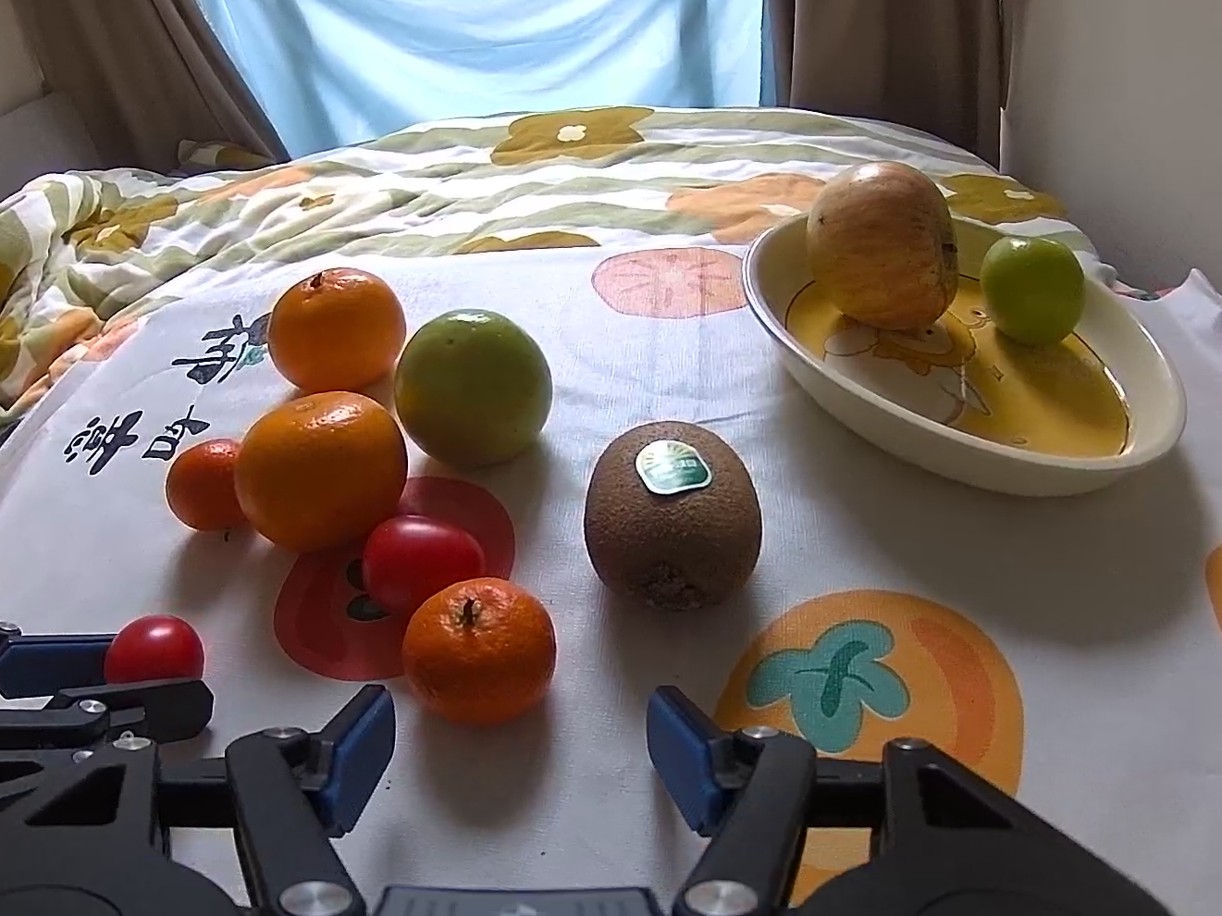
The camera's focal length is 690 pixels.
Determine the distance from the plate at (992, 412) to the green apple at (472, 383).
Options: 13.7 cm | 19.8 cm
19.8 cm
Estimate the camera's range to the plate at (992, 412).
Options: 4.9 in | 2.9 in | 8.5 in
8.5 in
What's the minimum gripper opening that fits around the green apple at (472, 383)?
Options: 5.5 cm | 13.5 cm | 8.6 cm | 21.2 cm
5.5 cm
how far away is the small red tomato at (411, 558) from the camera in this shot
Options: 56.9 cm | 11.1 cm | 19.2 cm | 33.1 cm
19.2 cm
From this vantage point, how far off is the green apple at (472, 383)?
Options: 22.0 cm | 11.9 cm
22.0 cm
